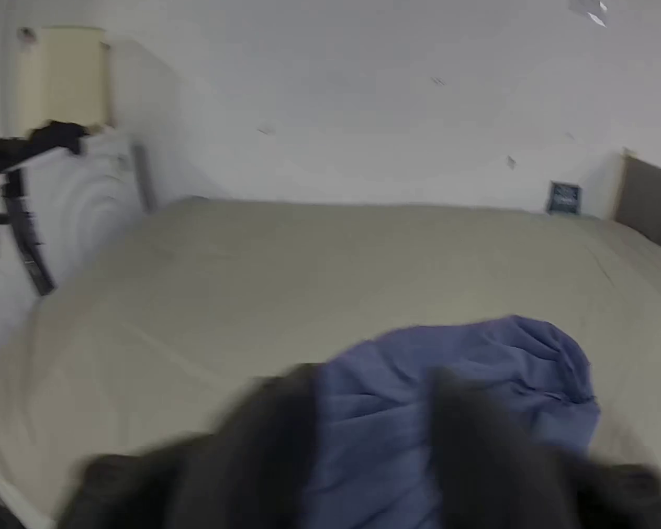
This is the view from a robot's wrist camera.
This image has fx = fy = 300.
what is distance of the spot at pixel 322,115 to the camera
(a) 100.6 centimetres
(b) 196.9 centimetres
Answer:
a
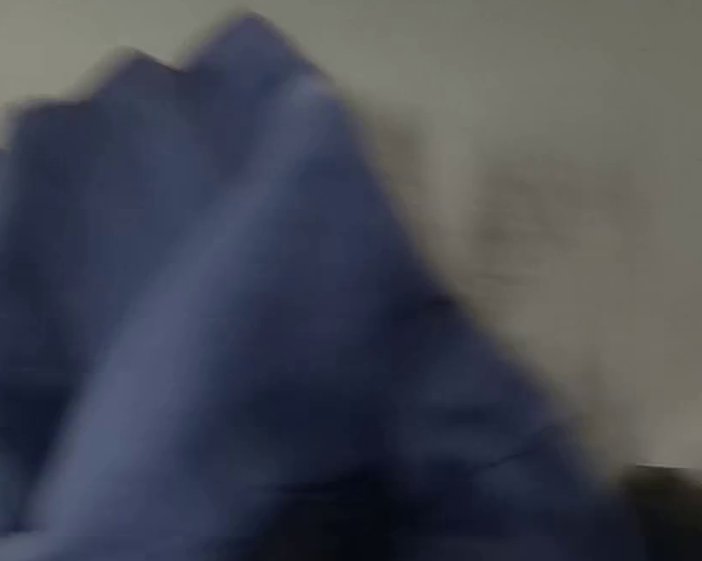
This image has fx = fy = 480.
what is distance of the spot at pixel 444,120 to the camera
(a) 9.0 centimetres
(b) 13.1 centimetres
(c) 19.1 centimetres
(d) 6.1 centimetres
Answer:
b
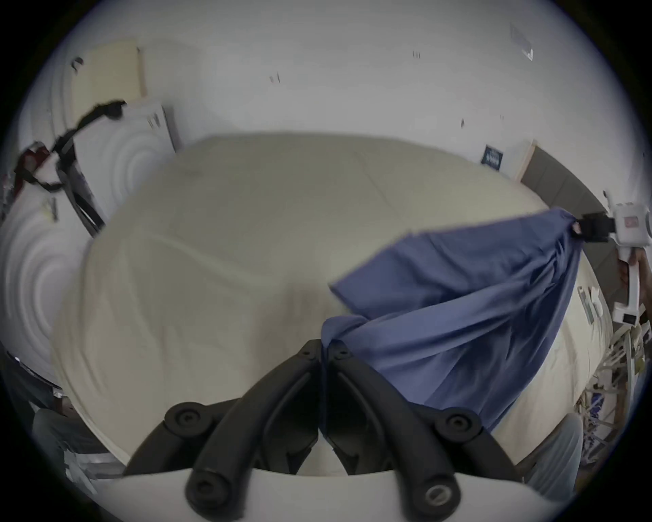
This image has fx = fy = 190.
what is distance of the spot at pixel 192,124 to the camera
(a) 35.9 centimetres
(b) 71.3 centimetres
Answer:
b
